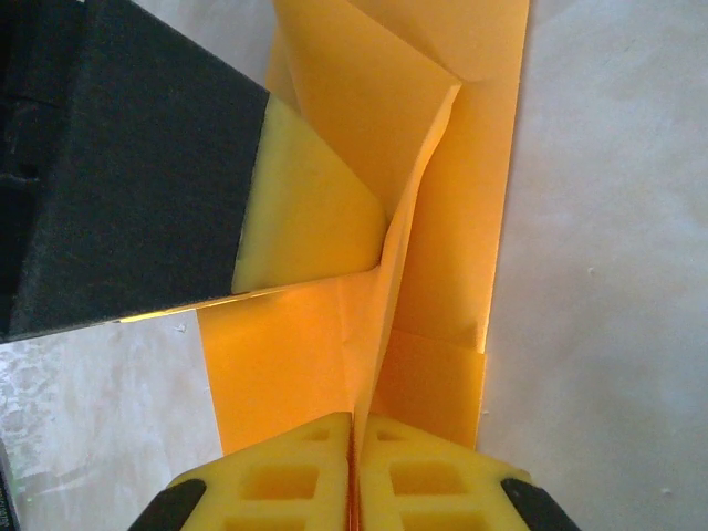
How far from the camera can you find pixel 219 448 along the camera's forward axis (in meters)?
0.14

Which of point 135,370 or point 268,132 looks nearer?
point 268,132

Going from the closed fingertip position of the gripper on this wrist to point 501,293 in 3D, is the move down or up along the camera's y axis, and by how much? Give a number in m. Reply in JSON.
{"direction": "up", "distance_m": 0.031}

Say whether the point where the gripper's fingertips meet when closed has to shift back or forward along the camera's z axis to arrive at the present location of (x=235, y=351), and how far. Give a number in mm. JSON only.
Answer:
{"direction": "forward", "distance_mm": 37}

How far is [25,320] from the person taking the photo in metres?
0.07

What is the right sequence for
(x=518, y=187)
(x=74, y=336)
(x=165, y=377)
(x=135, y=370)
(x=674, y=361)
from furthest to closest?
(x=74, y=336) → (x=135, y=370) → (x=165, y=377) → (x=518, y=187) → (x=674, y=361)

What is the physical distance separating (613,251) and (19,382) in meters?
0.41

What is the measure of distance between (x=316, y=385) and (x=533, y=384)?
2.11 inches

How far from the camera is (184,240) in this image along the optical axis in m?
0.07

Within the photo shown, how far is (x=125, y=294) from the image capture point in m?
0.07

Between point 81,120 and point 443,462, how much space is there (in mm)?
79

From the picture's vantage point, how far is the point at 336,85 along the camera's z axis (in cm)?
12.3

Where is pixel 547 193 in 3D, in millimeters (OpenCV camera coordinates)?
(37, -15, 82)

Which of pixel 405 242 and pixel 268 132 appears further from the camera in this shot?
pixel 405 242

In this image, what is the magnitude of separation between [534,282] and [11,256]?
3.61 inches

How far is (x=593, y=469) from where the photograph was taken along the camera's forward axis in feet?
0.23

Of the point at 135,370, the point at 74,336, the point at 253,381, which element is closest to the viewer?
the point at 253,381

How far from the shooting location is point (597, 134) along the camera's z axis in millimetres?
77

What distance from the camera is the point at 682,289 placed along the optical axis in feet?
0.22

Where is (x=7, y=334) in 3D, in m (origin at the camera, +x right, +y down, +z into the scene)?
(-0.054, 0.010, 0.068)

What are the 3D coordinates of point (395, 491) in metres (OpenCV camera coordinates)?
(0.006, 0.034, 0.067)

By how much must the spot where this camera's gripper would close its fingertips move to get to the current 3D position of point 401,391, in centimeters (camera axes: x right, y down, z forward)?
(1.0, -0.9, 0.3)

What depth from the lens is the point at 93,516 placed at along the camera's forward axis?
20.2 cm

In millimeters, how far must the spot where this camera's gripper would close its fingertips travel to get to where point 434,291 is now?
35

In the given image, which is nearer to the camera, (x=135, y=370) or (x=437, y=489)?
(x=437, y=489)

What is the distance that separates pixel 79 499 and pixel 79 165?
22.0 centimetres

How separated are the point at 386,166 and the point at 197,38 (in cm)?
15.1
